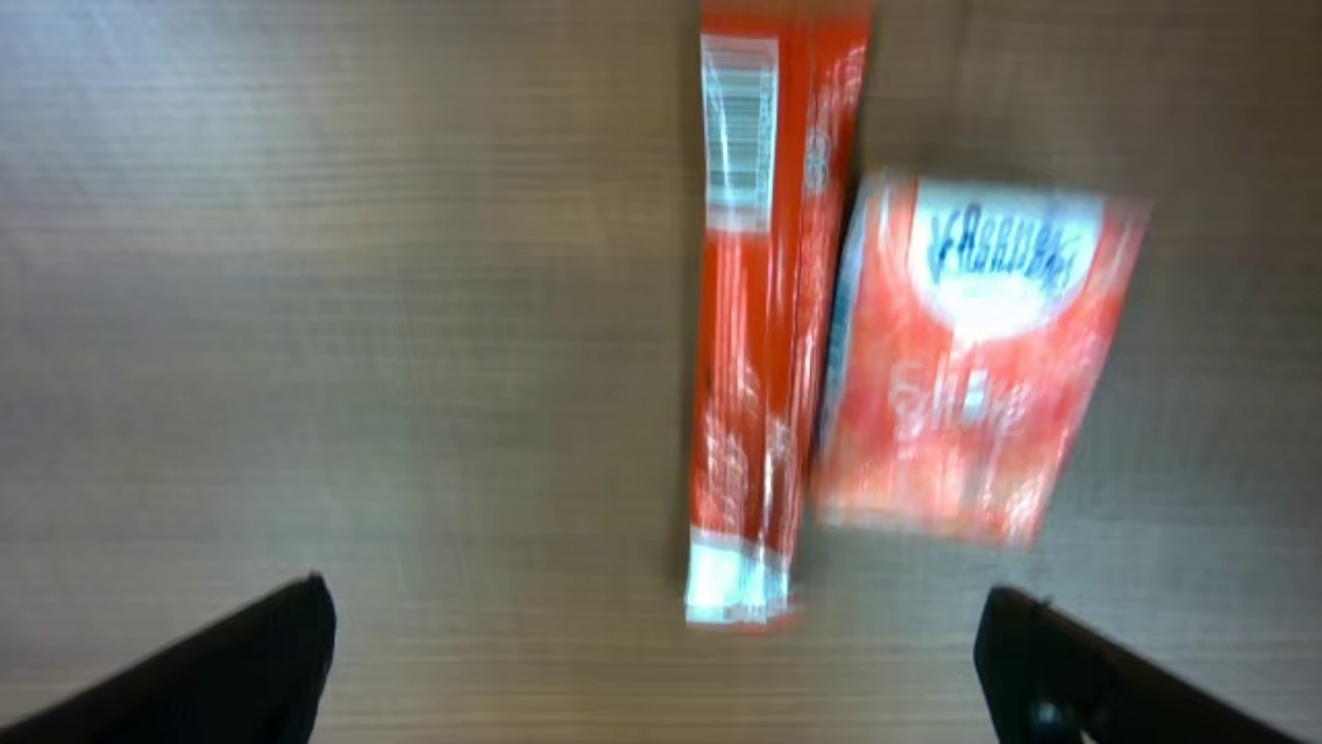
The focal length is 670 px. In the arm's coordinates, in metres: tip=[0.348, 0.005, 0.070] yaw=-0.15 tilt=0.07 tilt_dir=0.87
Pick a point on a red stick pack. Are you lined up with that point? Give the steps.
Red stick pack: pixel (781, 58)
Spot straight below the gripper: (644, 390)
Offset right in the picture ≈ 0.029 m
Offset up in the picture ≈ 0.077 m
Picture right, in the arm's axes = (cos(yaw), sin(yaw)) = (cos(-0.15), sin(-0.15)) = (0.989, -0.149)
Picture up, in the arm's axes = (-sin(yaw), cos(yaw)) = (0.149, 0.989)
Move = offset right * picture right + offset up * picture up = 0.029 * (0.989, -0.149) + 0.077 * (0.149, 0.989) = (0.040, 0.072) m
Goal = tip + move = (0.348, 0.005) + (0.040, 0.072) = (0.388, 0.077) m
Length of the move = sqrt(0.040^2 + 0.072^2) = 0.082 m
Lined up (within 0.02 m)? 0.082 >= 0.02, so no
